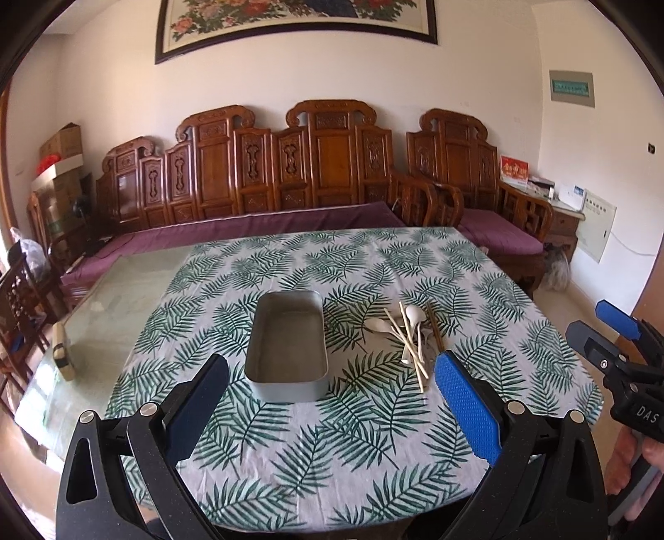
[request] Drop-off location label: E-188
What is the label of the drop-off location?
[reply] E-188
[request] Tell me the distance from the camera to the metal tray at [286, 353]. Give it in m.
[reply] about 0.425 m
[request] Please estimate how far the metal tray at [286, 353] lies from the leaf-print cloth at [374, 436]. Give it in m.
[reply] about 0.204 m
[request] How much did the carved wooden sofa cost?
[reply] Can't tell from the photo
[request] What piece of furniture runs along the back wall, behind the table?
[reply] Sofa
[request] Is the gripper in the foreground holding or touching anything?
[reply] No, its jaws are open and empty.
